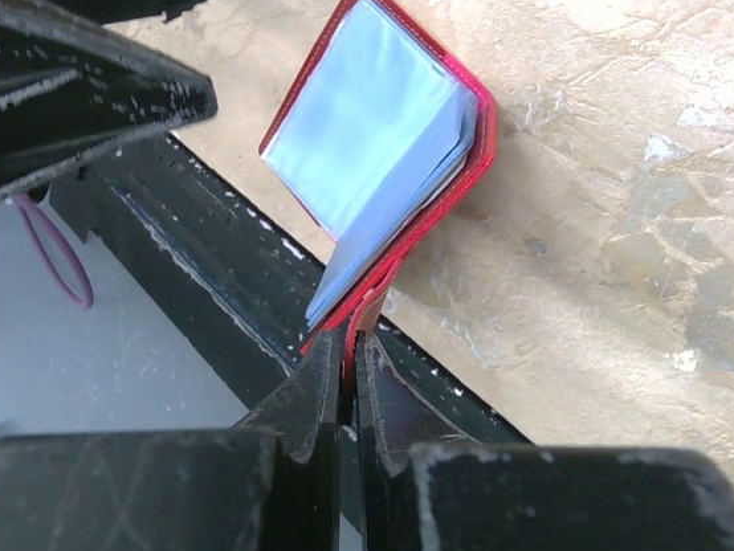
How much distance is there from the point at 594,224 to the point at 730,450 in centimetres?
9.1

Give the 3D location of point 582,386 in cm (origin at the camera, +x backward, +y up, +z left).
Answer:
(-20.6, -4.4, -8.5)

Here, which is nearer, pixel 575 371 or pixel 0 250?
pixel 575 371

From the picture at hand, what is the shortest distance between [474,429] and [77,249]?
354 mm

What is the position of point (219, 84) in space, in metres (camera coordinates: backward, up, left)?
(-0.299, 0.111, 0.085)

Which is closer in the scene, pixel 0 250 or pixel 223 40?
pixel 223 40

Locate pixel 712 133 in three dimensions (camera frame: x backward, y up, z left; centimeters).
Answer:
(-16.8, 4.6, -11.1)

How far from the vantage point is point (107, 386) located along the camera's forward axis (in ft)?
1.41

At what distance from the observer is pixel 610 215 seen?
0.19 m

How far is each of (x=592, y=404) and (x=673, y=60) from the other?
0.414ft

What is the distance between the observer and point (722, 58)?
164mm

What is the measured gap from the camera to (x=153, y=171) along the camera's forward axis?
34.8 centimetres

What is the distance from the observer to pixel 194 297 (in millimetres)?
336

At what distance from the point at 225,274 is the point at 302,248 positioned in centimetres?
6.6

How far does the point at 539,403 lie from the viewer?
21.8 cm

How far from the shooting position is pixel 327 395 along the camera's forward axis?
0.312 ft

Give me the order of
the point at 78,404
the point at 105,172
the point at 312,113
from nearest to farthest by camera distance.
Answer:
1. the point at 312,113
2. the point at 105,172
3. the point at 78,404

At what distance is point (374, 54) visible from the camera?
229 millimetres

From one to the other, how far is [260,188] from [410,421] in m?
0.23

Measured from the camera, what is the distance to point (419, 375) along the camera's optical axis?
24.8cm

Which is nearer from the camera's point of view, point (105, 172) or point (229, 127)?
point (229, 127)

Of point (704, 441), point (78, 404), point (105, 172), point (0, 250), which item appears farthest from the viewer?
point (0, 250)
